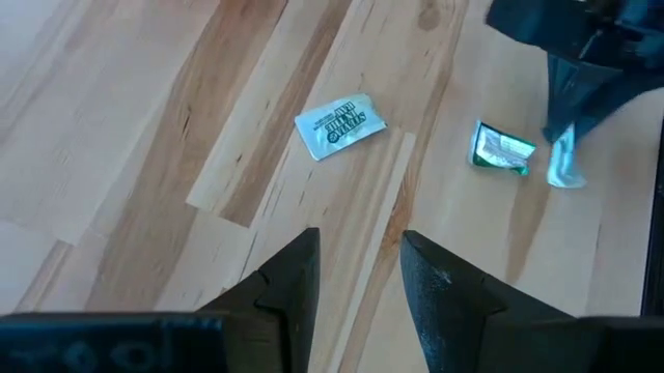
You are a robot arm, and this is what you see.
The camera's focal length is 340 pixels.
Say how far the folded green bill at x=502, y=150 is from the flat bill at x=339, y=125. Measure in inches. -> 5.3 inches
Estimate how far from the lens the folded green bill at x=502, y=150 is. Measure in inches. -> 10.5 inches
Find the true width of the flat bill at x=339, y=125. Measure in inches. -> 1.4 inches
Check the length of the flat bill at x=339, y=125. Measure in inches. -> 2.3 inches
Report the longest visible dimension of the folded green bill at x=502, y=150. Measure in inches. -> 2.0 inches
